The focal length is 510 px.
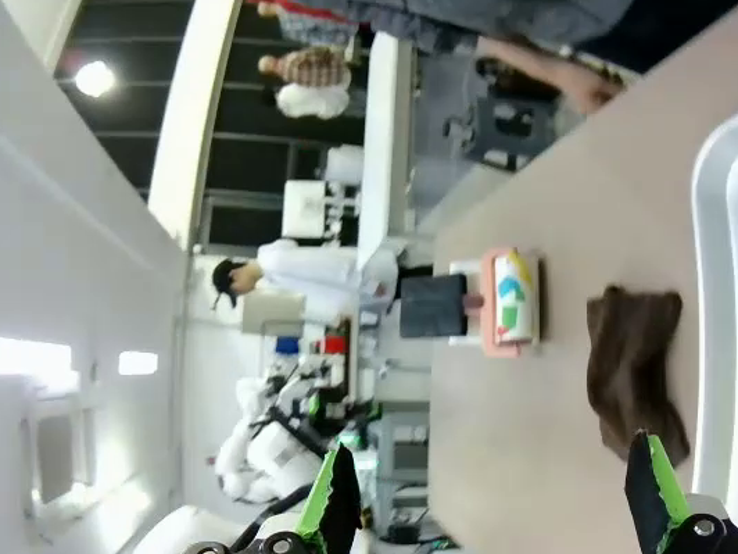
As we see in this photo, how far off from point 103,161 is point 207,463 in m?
3.316

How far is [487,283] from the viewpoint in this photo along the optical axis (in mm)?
592

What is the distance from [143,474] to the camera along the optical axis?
12.451 ft

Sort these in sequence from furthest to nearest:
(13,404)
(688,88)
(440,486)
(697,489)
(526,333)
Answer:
(13,404) → (440,486) → (526,333) → (688,88) → (697,489)

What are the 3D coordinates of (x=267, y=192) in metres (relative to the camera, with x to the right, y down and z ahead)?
(-1.206, -1.005, 5.861)

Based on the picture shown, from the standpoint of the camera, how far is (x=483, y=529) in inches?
26.94

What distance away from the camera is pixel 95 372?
120.06 inches

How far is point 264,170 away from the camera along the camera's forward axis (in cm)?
585.0

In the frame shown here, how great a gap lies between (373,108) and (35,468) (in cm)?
246.9

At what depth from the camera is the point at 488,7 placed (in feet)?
1.571

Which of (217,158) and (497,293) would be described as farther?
(217,158)

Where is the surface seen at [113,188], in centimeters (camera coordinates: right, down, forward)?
(-184.9, -65.9, 332.0)

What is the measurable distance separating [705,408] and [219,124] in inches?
240.84

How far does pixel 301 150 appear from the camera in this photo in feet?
19.487

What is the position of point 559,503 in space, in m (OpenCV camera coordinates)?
(0.209, 0.248, 0.492)

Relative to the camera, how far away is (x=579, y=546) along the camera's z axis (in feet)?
1.441

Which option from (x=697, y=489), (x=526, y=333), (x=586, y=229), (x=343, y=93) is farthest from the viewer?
(x=343, y=93)

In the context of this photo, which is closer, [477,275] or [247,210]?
[477,275]

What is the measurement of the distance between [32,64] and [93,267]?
4.829 feet

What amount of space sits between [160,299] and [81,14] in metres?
4.011

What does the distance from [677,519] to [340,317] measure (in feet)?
7.293

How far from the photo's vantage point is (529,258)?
0.591 m

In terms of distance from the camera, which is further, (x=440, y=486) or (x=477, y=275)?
(x=440, y=486)
